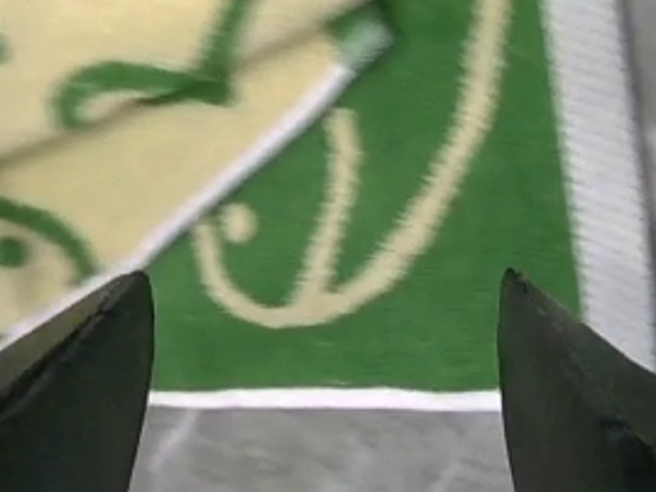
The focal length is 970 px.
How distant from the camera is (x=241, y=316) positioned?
28.7cm

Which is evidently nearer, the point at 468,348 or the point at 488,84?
the point at 488,84

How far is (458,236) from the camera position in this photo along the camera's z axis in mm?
246

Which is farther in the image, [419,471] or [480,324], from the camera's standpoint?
[419,471]

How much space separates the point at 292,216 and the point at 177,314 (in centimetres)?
5.6

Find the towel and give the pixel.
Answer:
(165, 15)

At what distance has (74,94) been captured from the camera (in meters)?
0.269

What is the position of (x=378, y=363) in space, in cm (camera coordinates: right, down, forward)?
(1.4, 3.2, 26.7)

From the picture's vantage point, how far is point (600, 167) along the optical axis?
0.732 ft

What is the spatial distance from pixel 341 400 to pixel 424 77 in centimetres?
9.6

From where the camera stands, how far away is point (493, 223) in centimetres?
24.0

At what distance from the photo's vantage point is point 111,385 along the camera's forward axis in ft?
0.412

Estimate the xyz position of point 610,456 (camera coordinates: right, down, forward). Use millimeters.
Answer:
(24, 18, 81)

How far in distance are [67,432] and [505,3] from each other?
0.516 ft

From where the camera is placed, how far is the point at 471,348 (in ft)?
0.826

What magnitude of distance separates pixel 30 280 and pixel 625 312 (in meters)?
0.178

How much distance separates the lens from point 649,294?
0.740 feet

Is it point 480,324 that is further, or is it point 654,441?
point 480,324
